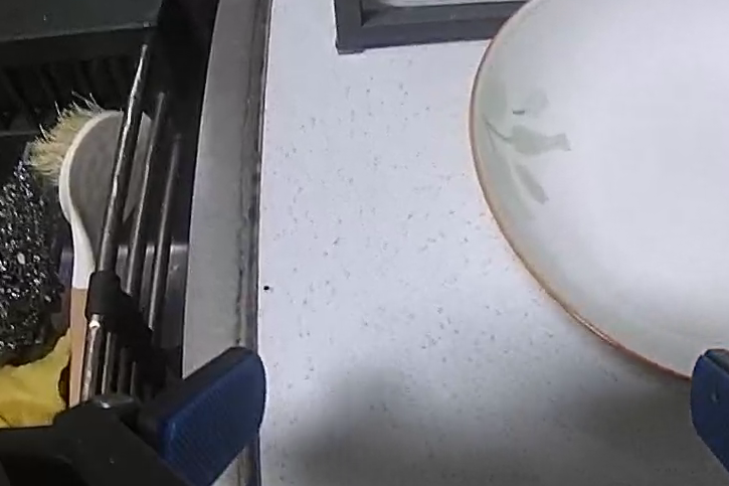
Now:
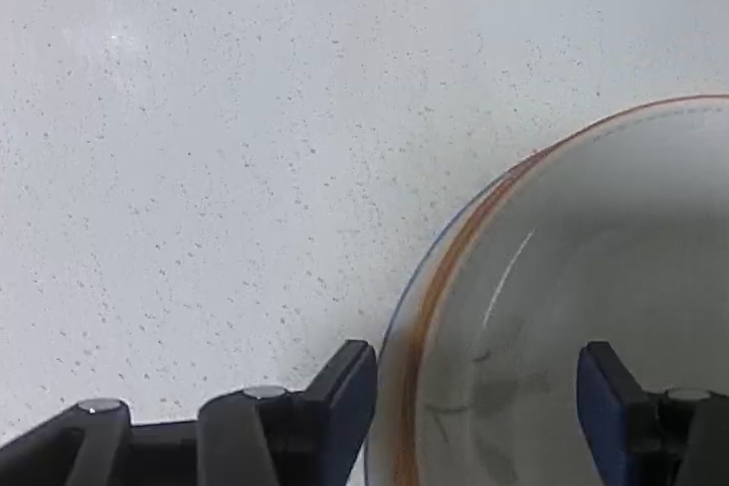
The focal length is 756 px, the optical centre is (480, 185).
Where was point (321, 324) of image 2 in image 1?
out of view
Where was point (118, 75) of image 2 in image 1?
out of view
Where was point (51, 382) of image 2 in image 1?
out of view
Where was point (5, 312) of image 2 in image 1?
out of view
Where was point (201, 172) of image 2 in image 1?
out of view
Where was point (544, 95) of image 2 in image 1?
out of view
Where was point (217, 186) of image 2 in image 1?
out of view
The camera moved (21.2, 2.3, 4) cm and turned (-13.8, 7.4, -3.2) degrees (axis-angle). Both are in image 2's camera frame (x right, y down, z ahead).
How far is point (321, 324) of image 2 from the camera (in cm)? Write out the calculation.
In image 1: out of view, so can't triangulate
Estimated depth: about 22.3 cm
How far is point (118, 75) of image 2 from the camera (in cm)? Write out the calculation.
In image 1: out of view, so can't triangulate
Estimated depth: about 23.4 cm
